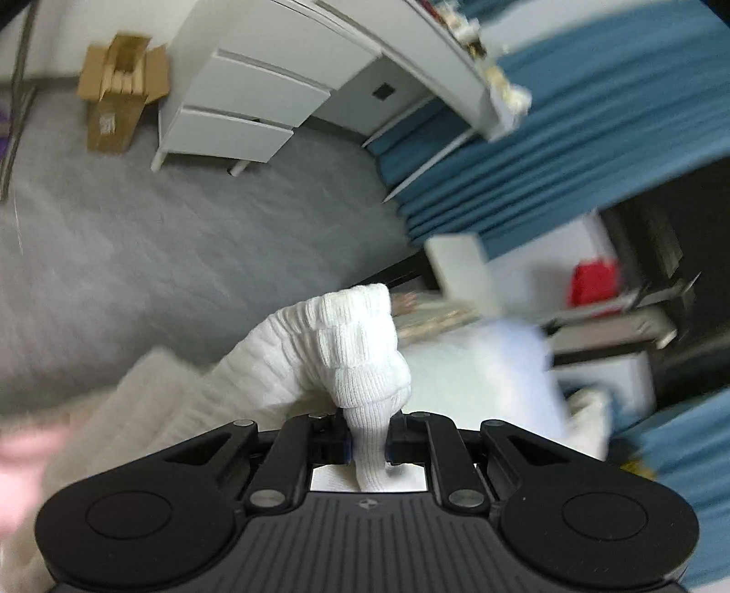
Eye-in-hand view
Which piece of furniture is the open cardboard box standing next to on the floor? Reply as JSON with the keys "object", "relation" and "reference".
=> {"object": "open cardboard box", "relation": "next to", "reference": "white chest of drawers"}
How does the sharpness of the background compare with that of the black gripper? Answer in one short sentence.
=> The background is blurrier than the gripper.
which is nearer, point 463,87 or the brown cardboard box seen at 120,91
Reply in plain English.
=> The brown cardboard box seen at 120,91 is nearer.
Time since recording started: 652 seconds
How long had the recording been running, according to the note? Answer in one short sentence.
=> The recording had been running for 652 seconds.
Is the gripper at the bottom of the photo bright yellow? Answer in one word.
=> No
